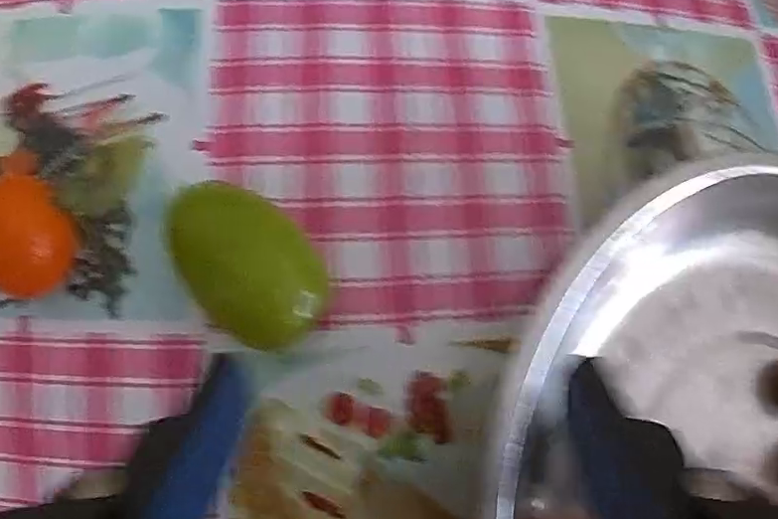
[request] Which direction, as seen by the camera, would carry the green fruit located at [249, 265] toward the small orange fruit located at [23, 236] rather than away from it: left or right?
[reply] Left
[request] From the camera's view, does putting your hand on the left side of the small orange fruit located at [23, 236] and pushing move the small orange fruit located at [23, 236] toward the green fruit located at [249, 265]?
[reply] Yes
